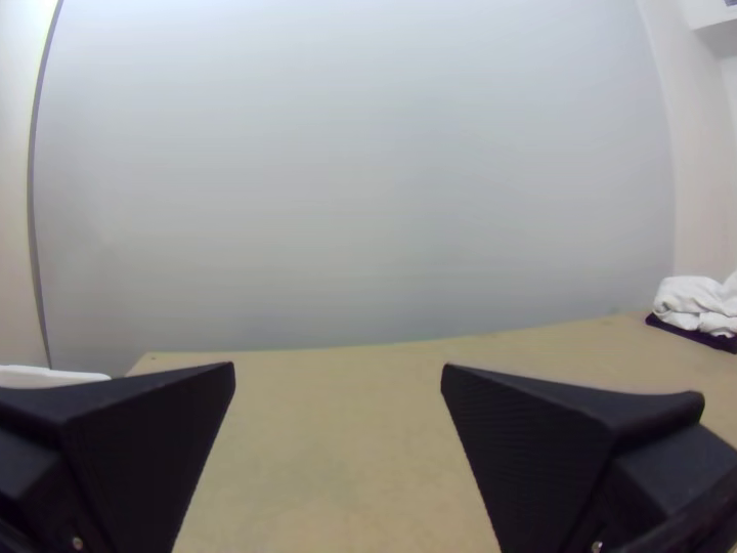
point x=521, y=371-point x=235, y=186 closer to camera	point x=521, y=371
point x=81, y=277–point x=235, y=186 distance (centimeters)	40.2
point x=582, y=195 depth from viewpoint (centimeters)	76.5
camera distance point x=81, y=277 minus point x=116, y=456 (centimeters)	52.5
